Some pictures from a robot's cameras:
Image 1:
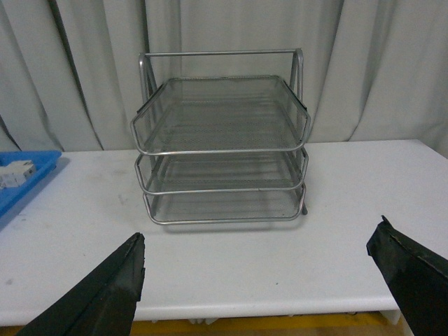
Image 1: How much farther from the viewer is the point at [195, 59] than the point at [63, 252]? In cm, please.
18.6
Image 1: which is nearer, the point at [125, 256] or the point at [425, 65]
point at [125, 256]
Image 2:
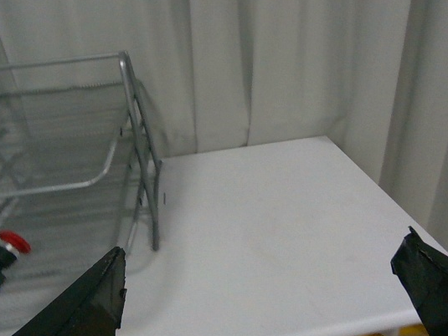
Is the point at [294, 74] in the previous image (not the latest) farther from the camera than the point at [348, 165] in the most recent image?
No
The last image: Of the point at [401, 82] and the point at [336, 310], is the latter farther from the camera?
No
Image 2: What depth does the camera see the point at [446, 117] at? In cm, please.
68.2
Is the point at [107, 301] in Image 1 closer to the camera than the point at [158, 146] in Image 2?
Yes
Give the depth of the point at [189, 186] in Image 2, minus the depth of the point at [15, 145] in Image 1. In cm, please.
-11.1
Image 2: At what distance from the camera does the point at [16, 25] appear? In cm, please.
55.6
